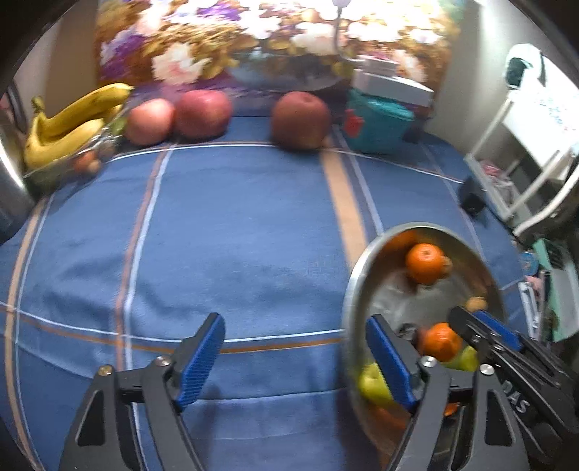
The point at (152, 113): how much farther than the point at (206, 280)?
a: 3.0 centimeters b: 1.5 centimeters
a
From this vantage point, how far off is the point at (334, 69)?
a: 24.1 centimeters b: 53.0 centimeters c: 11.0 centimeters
a
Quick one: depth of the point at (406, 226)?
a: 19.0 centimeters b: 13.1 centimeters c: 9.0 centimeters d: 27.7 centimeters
a
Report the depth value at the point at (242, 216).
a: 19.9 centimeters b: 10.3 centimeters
a
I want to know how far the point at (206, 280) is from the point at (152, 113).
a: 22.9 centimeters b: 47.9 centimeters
a
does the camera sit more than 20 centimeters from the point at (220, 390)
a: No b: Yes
a
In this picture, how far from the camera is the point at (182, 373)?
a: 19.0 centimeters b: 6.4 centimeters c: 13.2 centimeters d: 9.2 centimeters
b
